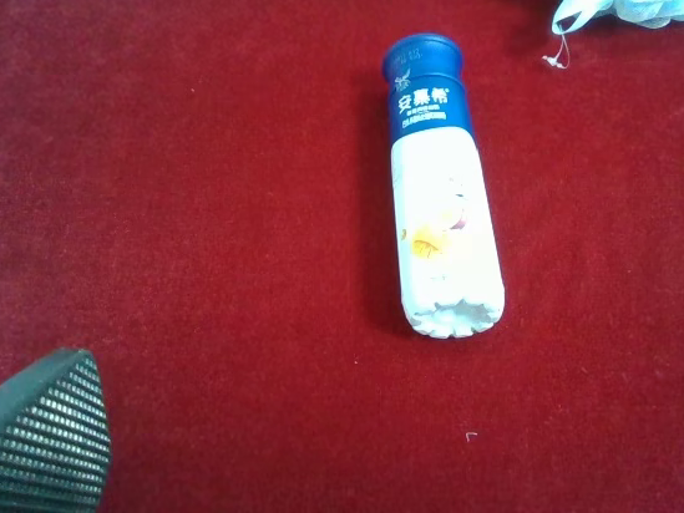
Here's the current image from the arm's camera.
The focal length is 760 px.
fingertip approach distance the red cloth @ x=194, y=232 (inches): 11.0
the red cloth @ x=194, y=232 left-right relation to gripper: left
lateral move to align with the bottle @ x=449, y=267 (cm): right 2.4
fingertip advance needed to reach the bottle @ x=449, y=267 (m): 0.217
